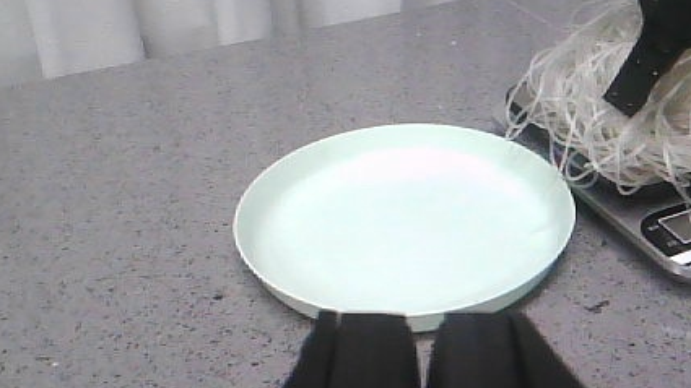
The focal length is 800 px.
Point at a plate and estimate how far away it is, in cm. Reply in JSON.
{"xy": [420, 223], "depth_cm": 45.2}
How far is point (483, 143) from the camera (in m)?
0.498
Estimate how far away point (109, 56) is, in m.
0.684
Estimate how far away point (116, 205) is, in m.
0.492
